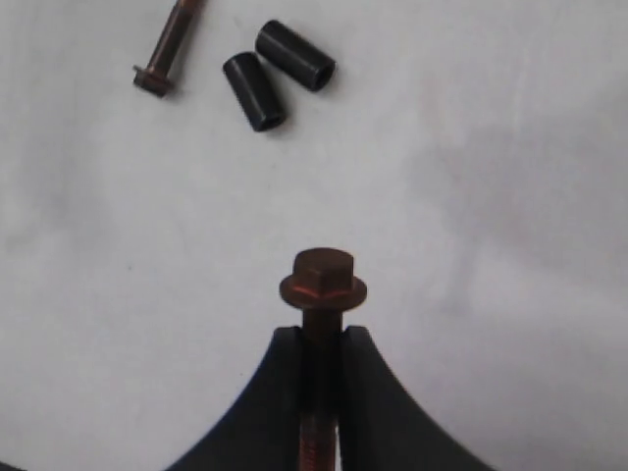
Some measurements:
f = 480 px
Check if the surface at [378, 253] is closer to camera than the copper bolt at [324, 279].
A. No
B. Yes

A. No

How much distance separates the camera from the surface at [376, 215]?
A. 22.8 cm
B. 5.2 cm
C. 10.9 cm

A. 22.8 cm

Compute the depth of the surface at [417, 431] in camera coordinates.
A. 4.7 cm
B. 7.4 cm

B. 7.4 cm

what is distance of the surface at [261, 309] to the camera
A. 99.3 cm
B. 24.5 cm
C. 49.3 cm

B. 24.5 cm

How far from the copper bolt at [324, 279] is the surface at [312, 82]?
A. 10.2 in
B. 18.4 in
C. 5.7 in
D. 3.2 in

C. 5.7 in

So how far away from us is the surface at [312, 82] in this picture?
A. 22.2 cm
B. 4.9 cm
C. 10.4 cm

A. 22.2 cm

